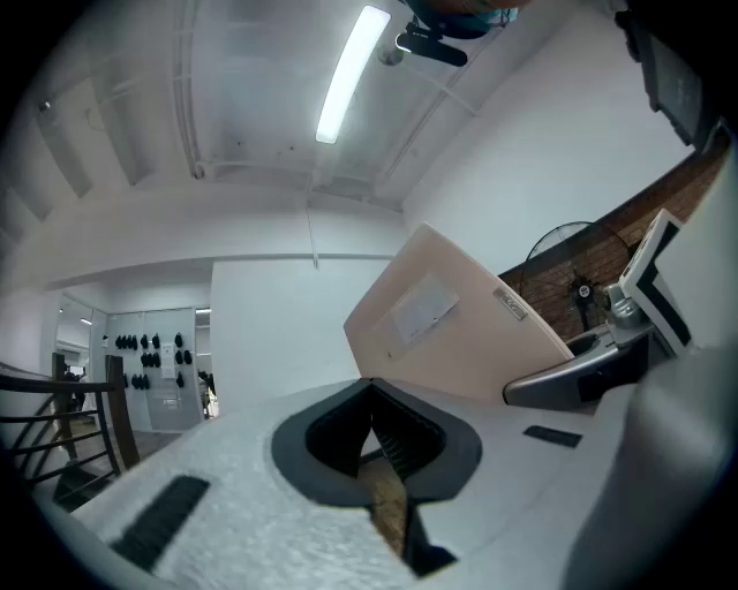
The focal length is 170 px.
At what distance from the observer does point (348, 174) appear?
2061mm

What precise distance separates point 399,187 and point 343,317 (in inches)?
85.85

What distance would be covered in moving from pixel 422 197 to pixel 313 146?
1.677 metres

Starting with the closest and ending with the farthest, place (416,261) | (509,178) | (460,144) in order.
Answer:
(416,261) < (509,178) < (460,144)

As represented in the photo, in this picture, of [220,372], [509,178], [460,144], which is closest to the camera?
[220,372]

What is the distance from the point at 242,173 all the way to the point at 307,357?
2456 millimetres

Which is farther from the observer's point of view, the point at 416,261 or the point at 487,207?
the point at 487,207

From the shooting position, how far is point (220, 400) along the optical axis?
1034 millimetres

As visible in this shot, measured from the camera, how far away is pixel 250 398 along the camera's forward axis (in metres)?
1.151

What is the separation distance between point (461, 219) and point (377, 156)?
4.753ft

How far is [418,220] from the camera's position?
246.0 centimetres

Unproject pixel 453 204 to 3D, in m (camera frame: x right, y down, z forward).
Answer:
(1.083, -1.148, 1.967)

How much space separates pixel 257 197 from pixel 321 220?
0.857m

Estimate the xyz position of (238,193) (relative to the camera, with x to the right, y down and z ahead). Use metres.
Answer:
(-1.612, -1.241, 1.664)

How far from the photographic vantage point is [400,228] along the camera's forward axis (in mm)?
2563

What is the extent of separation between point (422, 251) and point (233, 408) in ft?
5.777

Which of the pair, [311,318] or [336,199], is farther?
[336,199]

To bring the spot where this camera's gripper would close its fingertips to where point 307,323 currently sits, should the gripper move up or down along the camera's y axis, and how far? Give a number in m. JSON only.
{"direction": "down", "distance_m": 0.228}

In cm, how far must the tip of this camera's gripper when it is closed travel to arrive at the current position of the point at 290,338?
158.5

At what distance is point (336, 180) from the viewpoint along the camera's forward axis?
223.6cm

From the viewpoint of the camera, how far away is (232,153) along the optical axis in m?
1.458

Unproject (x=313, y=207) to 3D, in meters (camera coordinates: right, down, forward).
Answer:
(-0.718, -1.096, 2.035)

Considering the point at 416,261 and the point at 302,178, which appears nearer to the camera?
the point at 416,261

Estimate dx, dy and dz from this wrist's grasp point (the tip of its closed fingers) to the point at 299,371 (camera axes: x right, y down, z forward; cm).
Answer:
(-62.7, 63.7, 129.2)

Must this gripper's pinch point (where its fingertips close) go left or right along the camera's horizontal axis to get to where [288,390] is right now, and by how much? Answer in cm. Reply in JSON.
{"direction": "left", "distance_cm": 69.8}

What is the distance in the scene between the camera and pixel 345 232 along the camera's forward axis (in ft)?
6.883

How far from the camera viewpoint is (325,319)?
167.2 centimetres
